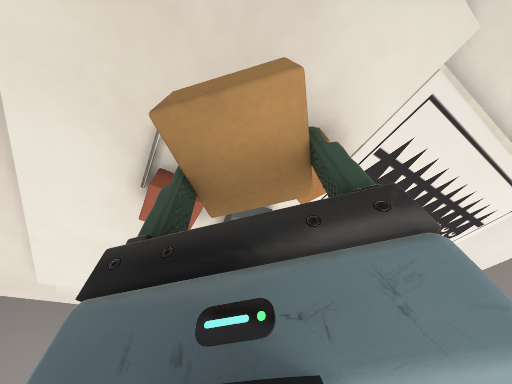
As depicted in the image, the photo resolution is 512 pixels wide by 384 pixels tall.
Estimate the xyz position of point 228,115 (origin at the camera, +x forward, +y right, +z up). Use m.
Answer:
(0.106, -0.015, 0.043)

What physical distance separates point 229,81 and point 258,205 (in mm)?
88

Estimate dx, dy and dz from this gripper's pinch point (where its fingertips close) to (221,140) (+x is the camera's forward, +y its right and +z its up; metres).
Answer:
(-0.035, -0.015, 0.003)

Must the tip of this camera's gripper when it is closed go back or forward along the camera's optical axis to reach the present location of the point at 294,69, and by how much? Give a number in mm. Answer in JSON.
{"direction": "back", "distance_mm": 55}

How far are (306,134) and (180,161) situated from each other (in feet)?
0.267

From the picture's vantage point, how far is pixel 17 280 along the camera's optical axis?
57.1 centimetres

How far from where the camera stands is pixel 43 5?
0.645ft

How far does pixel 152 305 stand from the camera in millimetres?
52

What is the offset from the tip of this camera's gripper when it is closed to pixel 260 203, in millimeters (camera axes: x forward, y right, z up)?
(1, 10, -38)

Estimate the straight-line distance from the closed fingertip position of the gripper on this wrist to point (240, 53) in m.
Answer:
0.164

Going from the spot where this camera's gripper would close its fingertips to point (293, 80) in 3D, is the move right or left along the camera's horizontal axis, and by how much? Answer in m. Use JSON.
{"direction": "right", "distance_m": 0.026}

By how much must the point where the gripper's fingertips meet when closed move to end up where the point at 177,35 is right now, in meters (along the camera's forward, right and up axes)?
(0.069, -0.084, 0.151)

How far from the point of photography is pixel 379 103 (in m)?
0.282

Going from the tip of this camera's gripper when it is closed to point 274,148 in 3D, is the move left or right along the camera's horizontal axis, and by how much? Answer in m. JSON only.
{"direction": "right", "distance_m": 0.018}

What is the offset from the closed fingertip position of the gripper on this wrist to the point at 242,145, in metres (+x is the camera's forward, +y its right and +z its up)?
(-0.032, -0.002, 0.000)

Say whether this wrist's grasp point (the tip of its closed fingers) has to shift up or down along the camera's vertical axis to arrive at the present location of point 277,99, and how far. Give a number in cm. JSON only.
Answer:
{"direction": "up", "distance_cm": 2.1}

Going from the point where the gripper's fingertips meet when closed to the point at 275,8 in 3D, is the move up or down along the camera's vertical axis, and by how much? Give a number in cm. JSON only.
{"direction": "up", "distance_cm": 17.3}

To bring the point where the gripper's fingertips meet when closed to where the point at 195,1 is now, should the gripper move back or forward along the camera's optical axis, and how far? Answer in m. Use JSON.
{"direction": "forward", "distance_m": 0.052}

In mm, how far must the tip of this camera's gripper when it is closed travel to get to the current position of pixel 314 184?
189
